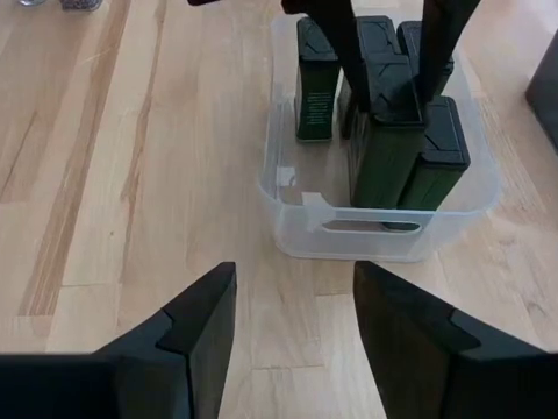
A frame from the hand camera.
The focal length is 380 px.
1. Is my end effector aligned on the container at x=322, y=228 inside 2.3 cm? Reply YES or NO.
NO
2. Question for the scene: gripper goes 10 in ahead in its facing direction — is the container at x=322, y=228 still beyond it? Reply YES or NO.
NO
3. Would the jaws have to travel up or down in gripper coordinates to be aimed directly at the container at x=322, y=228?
down
